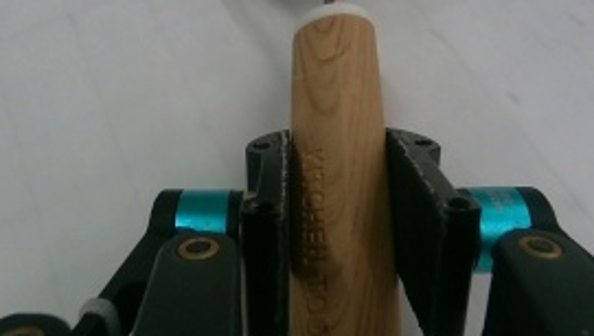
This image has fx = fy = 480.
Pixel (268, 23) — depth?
6 inches
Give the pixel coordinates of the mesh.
can't see any mesh
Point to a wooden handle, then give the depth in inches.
(336, 209), 3 inches
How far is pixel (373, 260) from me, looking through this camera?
3 inches
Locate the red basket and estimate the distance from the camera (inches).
not in the image
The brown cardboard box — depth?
not in the image
